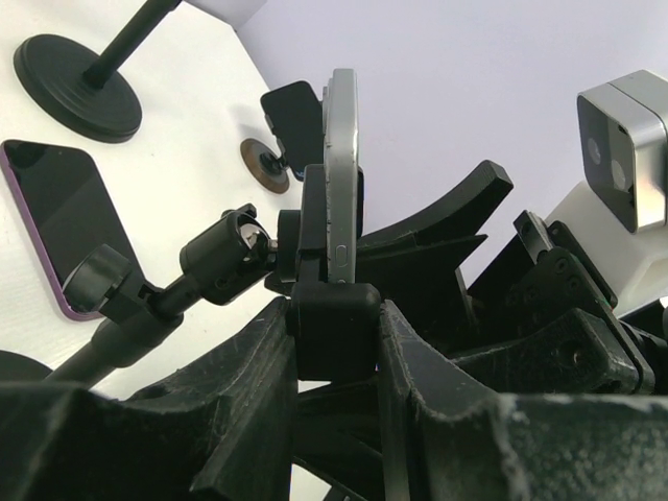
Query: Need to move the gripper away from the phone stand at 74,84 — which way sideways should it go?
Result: right
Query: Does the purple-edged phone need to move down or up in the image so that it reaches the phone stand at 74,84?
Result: up
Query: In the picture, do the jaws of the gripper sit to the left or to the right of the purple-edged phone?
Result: right
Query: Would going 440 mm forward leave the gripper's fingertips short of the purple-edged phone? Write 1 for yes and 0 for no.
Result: 0
